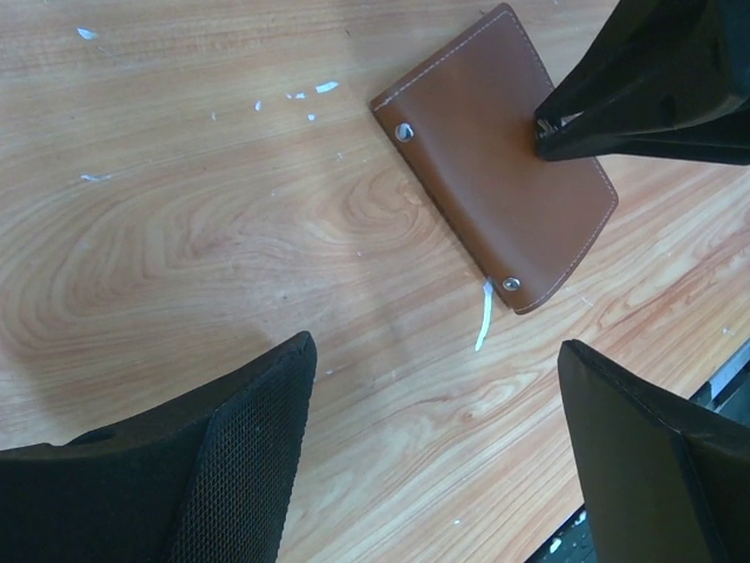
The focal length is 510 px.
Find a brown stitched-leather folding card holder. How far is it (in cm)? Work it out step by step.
Pixel: (525, 205)
Opposite edges: (436, 53), (579, 259)
Size in pixels = sqrt((579 - 436)^2 + (259 - 53)^2) = 251 px
Real size: about 10.4 cm
Distance = focal length * real size / size in pixels = 510 * 10.4 / 251 = 21.1 cm
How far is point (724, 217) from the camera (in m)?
0.336
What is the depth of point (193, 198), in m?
0.152
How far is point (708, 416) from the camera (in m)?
0.090
